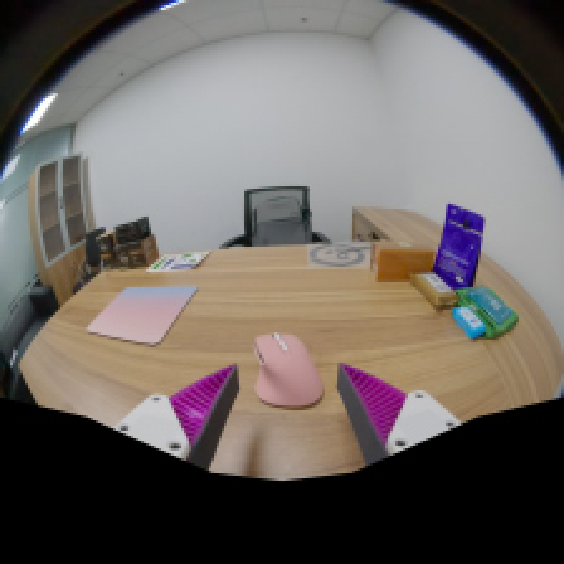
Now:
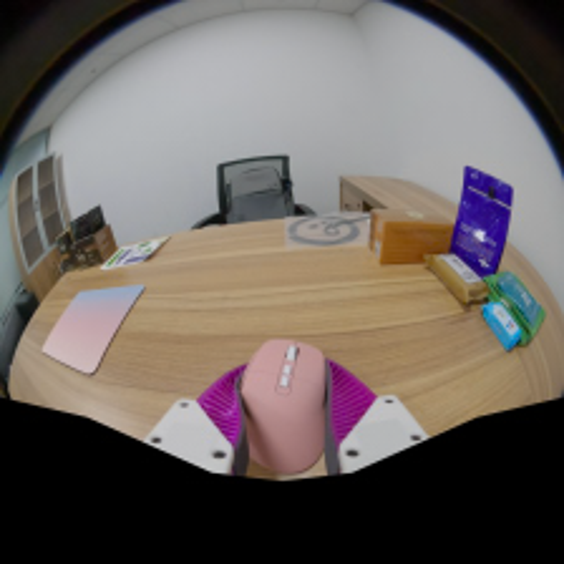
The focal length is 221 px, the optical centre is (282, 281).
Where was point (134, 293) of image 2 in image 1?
[190, 291]
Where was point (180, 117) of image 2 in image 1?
[209, 140]
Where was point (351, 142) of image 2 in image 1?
[365, 175]
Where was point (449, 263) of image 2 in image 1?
[427, 279]
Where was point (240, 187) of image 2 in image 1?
[265, 213]
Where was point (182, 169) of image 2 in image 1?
[209, 191]
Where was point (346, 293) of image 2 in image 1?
[350, 297]
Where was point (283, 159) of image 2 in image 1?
[303, 190]
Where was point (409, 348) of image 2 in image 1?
[390, 330]
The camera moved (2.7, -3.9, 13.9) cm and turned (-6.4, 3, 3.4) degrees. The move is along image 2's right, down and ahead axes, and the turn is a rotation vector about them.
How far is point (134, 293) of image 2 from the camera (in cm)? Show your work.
Match in image 1: (190, 291)
Lens distortion: too large to triangulate
Estimated depth ≈ 33.2 cm
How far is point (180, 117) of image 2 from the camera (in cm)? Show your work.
Match in image 1: (209, 140)
Lens distortion: too large to triangulate
Estimated depth ≈ 117.3 cm
